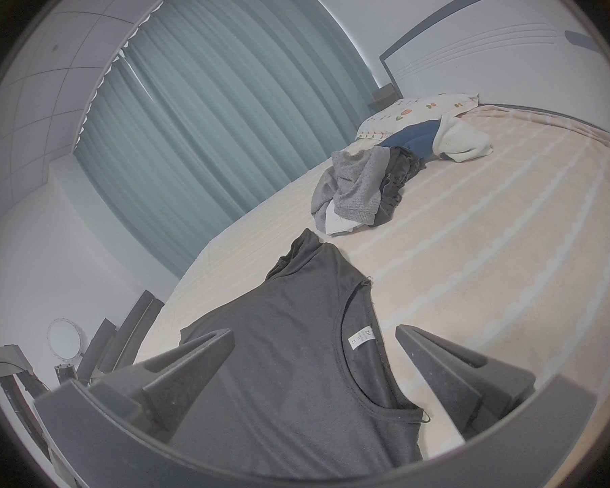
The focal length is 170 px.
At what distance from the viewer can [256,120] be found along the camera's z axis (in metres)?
1.254

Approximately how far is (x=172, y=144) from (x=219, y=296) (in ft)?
5.527

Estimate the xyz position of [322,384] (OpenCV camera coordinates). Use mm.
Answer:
(19, 169, 176)

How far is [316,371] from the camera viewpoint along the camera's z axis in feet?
0.634

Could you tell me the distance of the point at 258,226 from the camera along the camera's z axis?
0.874 m

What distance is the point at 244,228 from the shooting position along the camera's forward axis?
1.034 m

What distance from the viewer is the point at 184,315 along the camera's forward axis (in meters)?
0.605

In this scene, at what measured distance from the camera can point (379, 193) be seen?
1.079 feet

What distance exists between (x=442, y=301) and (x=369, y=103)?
5.484ft

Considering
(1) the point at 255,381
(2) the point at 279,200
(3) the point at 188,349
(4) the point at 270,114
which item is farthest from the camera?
(4) the point at 270,114

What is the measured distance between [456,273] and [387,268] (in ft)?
0.332

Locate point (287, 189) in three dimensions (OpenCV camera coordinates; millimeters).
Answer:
(-119, -369, 1161)

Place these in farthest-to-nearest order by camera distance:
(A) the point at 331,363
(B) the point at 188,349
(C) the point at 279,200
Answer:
(C) the point at 279,200, (A) the point at 331,363, (B) the point at 188,349

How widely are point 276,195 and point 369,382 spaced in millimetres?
1209

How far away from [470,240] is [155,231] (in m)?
2.685

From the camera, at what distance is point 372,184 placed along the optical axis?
0.322 metres

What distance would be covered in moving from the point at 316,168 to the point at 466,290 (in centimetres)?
117.5

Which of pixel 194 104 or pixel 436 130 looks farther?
pixel 194 104

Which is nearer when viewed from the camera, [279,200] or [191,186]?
[279,200]

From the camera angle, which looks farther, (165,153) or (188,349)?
(165,153)

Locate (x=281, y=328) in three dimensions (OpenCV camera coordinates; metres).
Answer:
(-0.040, 0.143, 0.278)

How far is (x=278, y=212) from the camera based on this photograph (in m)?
0.834

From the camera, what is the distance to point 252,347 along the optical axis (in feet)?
0.923
